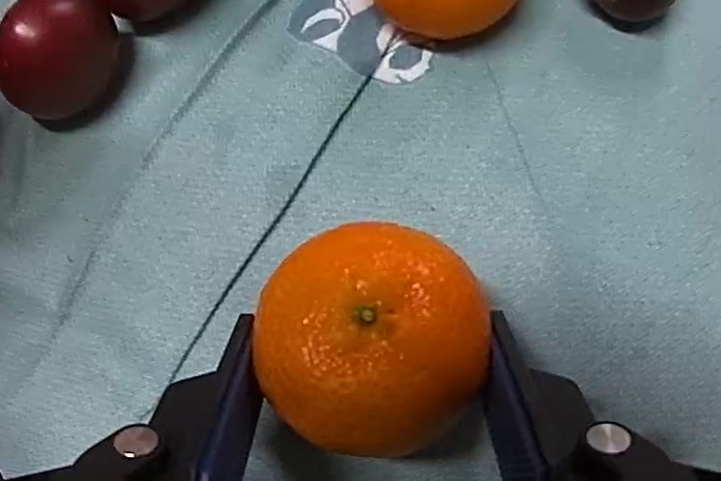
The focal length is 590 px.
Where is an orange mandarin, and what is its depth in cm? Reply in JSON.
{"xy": [372, 369], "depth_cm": 9.1}
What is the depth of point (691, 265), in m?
0.128
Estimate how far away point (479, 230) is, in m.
0.138
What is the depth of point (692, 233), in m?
0.131
